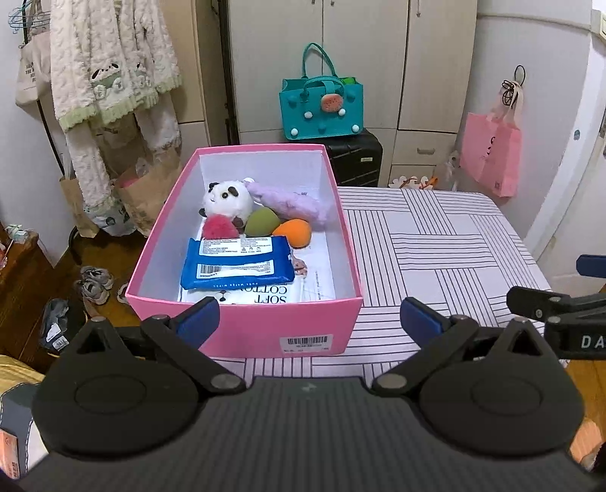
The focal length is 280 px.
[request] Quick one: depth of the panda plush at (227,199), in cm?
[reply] Roughly 38.3 centimetres from the viewpoint.
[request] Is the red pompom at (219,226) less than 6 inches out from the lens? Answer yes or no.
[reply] no
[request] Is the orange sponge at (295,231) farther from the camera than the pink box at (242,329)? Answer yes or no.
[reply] yes
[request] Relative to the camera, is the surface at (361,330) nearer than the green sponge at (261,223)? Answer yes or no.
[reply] yes
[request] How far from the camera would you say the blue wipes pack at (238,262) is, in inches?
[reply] It's roughly 13.1 inches from the lens.
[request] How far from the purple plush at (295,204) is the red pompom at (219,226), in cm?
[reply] Somewhere around 10.8 centimetres.
